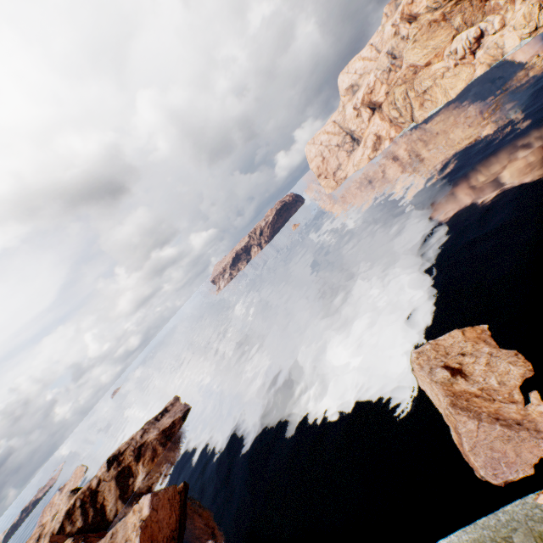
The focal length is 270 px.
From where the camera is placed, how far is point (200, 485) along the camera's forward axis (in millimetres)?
47094

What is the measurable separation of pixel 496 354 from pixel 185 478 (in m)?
56.8

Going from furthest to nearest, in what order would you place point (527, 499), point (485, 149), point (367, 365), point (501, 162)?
1. point (485, 149)
2. point (501, 162)
3. point (367, 365)
4. point (527, 499)

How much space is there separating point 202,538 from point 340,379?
29201mm

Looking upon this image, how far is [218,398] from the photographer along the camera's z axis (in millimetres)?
67875

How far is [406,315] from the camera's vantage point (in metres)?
38.1

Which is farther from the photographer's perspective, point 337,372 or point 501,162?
point 501,162

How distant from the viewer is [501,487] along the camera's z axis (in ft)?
62.6

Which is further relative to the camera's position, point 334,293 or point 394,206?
point 394,206

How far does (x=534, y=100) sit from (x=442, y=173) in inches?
744

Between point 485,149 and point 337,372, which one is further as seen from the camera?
point 485,149

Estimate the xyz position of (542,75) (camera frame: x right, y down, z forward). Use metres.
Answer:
(57.72, -41.82, 57.81)

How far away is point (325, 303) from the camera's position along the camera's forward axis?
60.0 meters

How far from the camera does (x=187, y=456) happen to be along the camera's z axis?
5862cm

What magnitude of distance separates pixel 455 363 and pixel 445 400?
14.3ft

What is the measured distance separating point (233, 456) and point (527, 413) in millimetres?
41435

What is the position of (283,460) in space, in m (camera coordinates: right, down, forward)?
(1.66, 25.40, 36.53)

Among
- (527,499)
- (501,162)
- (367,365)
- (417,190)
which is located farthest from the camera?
(417,190)

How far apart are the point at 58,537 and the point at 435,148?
5232 inches

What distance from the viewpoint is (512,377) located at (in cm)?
2302

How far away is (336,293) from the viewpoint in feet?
194

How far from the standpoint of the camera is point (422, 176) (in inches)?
2697

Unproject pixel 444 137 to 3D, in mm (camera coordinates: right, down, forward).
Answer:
(48411, -37468, 76125)
